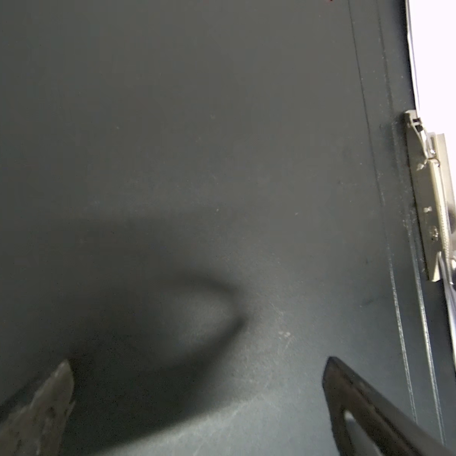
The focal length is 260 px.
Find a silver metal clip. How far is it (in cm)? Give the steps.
Location: (433, 197)
Endpoints: (415, 197), (452, 191)
Apparent size = √((452 - 415)² + (197 - 191)²) = 37 px
Real size ≈ 2.2 cm
Depth = focal length × real size / apparent size = 260 × 2.2 / 37 = 15.5 cm
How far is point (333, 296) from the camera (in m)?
0.14
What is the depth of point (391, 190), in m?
0.15
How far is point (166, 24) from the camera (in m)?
0.11
